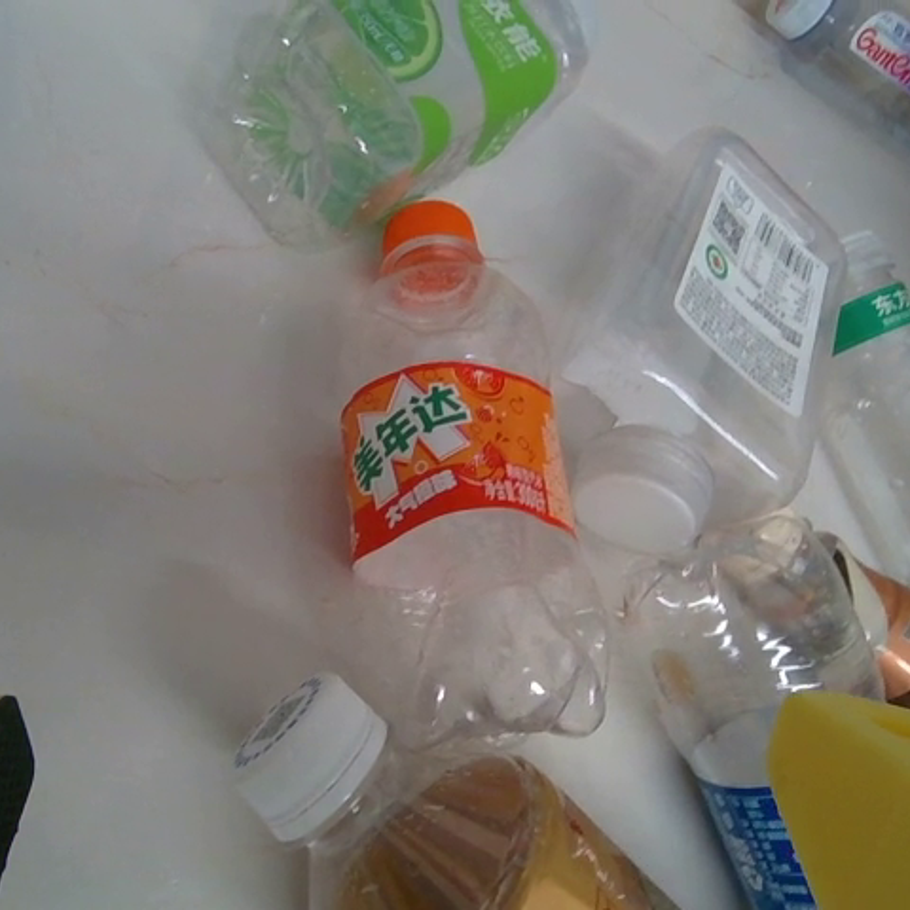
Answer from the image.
[request] so is the orange-label bottle near (450, 474) left of the tool tip or what
Return a boolean.
[reply] False
[request] If I'm the end effector, what's the offset to the white-capped brown bottle near (412, 825) from my fingertips?
[reply] 0.4 cm to the right, 5.9 cm down, 3.2 cm forward.
[request] How far must the jaws travel forward to reach the level of the orange-label bottle near (450, 474)?
[reply] ~8.1 cm.
